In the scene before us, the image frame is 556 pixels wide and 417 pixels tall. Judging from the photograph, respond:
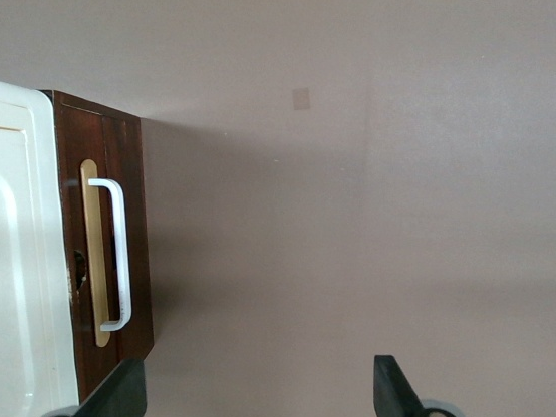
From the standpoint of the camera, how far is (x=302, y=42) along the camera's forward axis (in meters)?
0.54

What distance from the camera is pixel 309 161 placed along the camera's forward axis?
563mm

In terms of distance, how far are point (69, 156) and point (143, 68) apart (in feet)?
0.74

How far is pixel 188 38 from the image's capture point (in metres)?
0.55

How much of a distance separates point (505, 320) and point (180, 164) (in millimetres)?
544

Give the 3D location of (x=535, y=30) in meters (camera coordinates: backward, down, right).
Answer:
(-0.530, -0.244, 0.353)

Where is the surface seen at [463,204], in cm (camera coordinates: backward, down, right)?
(-56.3, -0.5, 27.1)

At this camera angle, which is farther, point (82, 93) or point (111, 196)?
point (82, 93)

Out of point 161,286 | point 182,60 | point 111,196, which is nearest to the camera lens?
point 111,196

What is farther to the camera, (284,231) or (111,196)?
(284,231)

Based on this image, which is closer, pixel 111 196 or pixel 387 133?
pixel 111 196

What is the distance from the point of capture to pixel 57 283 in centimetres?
36.2

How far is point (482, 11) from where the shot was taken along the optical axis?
0.53 metres

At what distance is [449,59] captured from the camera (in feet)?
1.77

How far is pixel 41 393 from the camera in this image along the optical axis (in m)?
0.34

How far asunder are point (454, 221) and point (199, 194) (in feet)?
1.24

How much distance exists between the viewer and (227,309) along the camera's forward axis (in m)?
0.59

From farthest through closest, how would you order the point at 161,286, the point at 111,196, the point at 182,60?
the point at 161,286
the point at 182,60
the point at 111,196

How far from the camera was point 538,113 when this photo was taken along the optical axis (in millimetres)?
543

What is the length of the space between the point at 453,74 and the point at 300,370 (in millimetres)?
493

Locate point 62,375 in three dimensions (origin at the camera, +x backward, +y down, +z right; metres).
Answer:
(-0.366, 0.158, -0.204)

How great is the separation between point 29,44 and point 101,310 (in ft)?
1.30

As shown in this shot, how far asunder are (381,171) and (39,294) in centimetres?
44.0
